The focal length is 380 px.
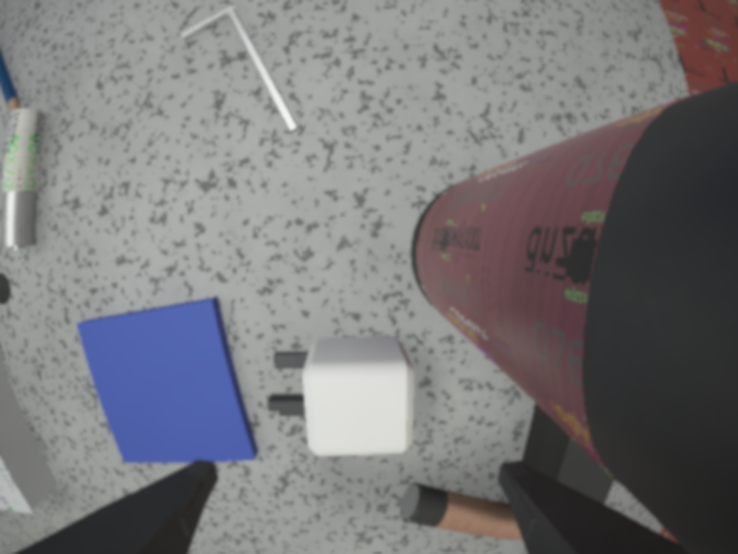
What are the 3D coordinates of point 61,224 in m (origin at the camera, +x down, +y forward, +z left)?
(-0.027, 0.147, 0.155)

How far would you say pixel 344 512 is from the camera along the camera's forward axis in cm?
17.3

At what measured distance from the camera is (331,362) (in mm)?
126

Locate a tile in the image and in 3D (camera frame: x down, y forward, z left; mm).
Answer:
(169, 384), at (48, 151, 90)

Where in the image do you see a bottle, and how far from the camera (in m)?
[670,309], 0.025 m

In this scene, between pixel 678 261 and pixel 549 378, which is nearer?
pixel 678 261

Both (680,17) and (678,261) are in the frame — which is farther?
(680,17)

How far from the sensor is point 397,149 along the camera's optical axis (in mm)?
153

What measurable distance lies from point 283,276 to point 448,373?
0.279 feet

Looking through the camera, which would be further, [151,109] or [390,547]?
[390,547]

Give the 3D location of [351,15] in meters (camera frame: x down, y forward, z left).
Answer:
(-0.119, 0.144, 0.007)

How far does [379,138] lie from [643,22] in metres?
0.187

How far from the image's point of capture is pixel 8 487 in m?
0.126

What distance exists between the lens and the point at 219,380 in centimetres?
15.2

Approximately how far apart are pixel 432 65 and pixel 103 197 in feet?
0.536

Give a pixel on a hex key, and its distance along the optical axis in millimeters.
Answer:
[254,57], 140 millimeters

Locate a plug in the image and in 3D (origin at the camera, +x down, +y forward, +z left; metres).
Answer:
[351, 395], at (0.040, 0.123, 0.006)

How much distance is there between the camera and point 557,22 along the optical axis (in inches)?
5.84

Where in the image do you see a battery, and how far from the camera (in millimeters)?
(458, 512), 156 millimeters

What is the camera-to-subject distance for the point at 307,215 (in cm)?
15.4

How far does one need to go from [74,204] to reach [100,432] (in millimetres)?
123

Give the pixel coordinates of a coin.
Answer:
(0, 288)

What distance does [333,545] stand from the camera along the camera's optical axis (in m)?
0.176
